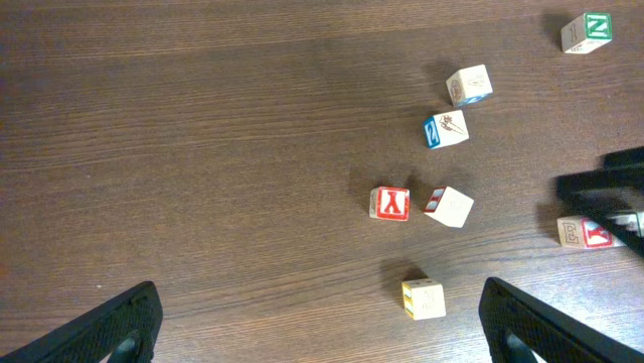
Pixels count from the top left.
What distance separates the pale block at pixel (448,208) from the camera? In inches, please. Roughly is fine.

12

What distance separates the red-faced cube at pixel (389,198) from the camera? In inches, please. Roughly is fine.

12

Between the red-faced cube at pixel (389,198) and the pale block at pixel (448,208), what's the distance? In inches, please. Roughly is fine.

2

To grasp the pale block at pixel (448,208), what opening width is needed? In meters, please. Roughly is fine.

0.04

